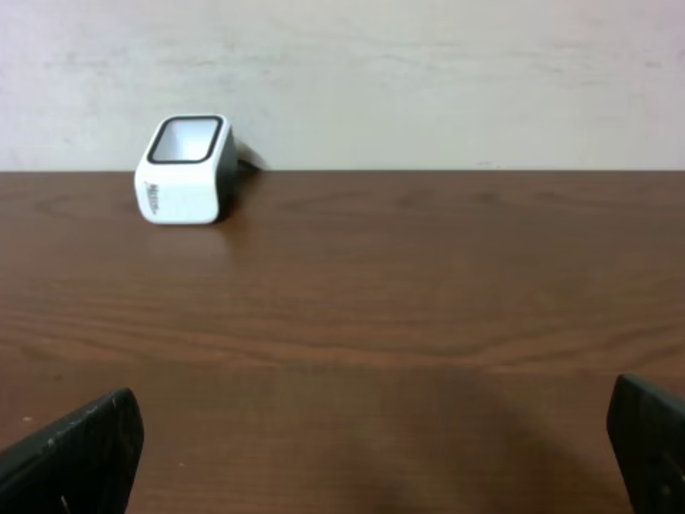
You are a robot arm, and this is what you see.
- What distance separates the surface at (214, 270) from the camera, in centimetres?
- 43.6 cm.
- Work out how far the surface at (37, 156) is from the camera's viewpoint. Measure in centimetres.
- 66.0 cm.
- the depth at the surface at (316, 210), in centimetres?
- 52.2 cm.
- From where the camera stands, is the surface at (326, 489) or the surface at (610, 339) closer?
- The surface at (326, 489).
